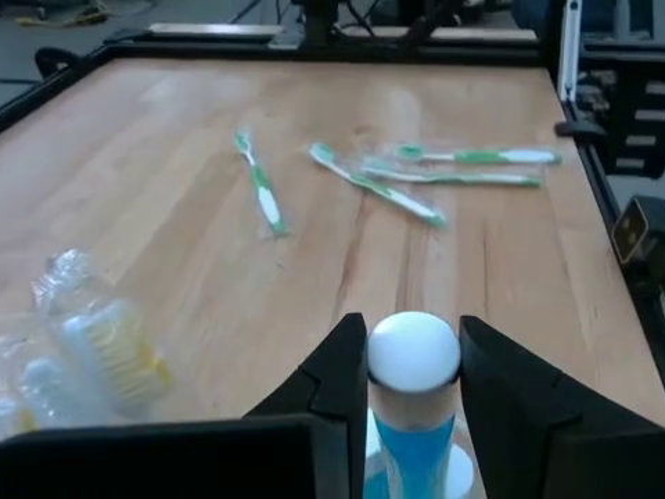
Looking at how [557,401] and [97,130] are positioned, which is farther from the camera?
[97,130]

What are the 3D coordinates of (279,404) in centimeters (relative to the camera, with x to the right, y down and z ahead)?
(-0.8, 2.3, 6.6)

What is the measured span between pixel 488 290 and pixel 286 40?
585 mm

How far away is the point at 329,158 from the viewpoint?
0.513m

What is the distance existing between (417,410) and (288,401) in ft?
0.144

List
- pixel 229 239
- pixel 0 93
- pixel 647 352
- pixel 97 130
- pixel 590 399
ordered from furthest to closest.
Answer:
1. pixel 0 93
2. pixel 97 130
3. pixel 229 239
4. pixel 647 352
5. pixel 590 399

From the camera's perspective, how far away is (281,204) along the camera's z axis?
1.507ft

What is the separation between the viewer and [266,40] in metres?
0.776

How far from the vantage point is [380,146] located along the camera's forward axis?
52.6 centimetres

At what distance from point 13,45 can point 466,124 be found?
410.0cm

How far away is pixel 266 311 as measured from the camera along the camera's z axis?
1.182ft

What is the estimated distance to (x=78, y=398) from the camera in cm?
30.6

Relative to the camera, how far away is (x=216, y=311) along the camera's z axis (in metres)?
0.365

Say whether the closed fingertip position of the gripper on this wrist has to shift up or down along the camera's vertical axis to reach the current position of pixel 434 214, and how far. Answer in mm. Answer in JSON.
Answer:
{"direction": "up", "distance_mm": 54}

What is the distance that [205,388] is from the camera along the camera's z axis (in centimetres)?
31.6

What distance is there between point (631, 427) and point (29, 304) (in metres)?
0.441

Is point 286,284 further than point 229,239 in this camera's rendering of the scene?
No

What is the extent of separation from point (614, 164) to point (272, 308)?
668mm

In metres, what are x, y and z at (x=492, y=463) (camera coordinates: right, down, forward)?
(0.029, 0.039, 0.077)

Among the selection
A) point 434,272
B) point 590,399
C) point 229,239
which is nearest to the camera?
point 590,399

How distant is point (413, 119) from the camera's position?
56.9 centimetres

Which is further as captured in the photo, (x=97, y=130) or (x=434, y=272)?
(x=97, y=130)

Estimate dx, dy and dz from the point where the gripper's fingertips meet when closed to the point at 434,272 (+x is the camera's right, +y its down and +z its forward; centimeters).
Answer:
(6.5, -0.1, 26.5)

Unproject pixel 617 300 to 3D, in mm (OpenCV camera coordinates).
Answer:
(226, 40, 334)

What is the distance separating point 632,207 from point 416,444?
334 millimetres

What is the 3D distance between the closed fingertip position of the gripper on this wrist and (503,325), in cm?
24.8

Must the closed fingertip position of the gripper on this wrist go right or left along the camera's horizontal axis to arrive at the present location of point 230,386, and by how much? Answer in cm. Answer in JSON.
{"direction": "left", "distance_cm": 9.0}
